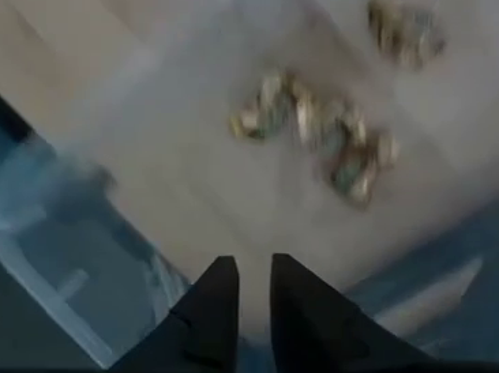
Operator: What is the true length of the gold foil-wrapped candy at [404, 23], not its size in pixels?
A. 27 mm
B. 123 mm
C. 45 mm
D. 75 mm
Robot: C
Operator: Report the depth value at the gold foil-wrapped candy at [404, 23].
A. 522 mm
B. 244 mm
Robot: B
